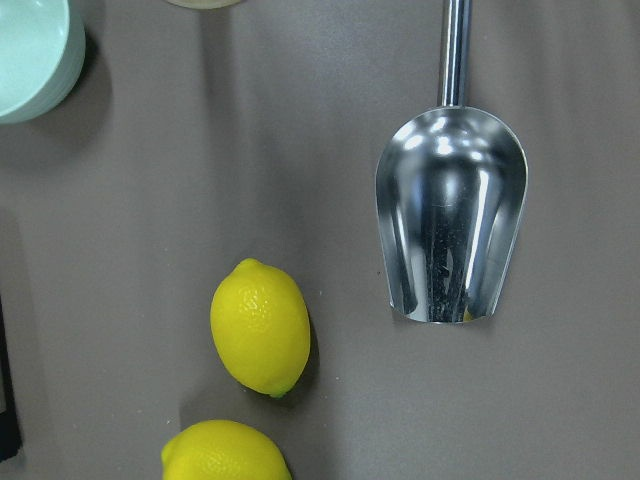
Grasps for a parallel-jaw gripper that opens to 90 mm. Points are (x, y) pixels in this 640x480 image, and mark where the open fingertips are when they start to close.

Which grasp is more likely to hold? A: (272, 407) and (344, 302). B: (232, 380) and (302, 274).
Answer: B

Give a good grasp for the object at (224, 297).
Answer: [[208, 293], [320, 359]]

